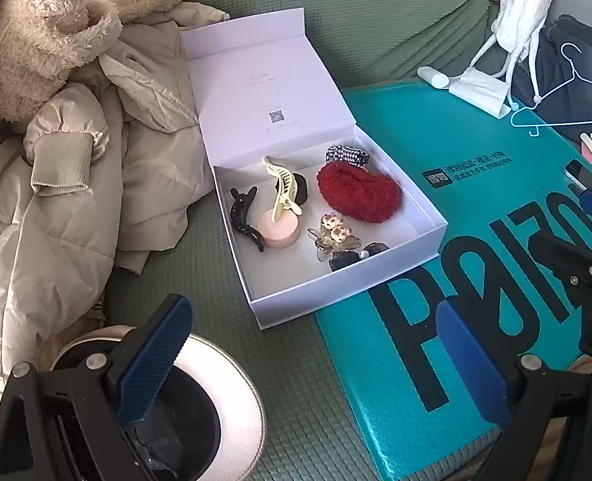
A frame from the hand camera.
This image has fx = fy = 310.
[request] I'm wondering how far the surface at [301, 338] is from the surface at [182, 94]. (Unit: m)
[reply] 0.410 m.
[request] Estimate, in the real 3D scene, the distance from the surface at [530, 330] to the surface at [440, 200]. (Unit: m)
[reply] 0.255 m.
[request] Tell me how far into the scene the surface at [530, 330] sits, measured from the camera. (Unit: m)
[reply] 0.314 m.
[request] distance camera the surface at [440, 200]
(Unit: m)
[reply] 0.463 m.
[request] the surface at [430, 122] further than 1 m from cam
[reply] No.
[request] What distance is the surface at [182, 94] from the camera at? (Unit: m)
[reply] 0.443 m.
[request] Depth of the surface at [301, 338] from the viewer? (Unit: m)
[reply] 0.362 m.
